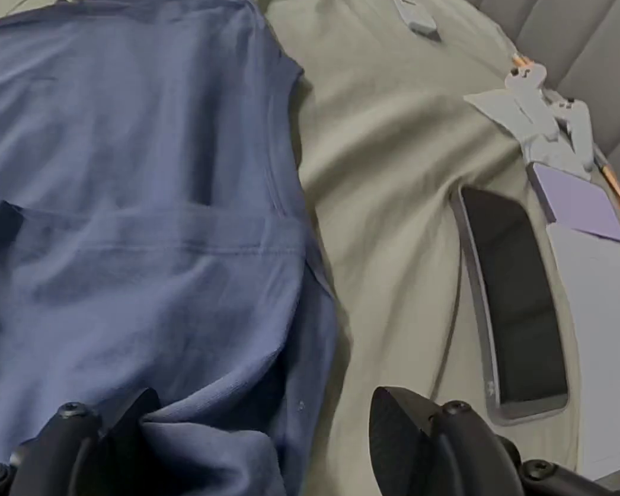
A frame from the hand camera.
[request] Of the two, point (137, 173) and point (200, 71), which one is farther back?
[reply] Point (200, 71) is farther.
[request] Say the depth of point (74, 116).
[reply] It's about 18.5 cm away.
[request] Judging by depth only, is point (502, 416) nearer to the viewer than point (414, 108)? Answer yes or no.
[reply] Yes.
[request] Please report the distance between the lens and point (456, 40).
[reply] Roughly 42.8 cm.
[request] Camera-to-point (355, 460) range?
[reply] It's 13.1 cm away.
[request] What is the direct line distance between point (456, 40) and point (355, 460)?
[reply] Around 54.8 cm, point to point.
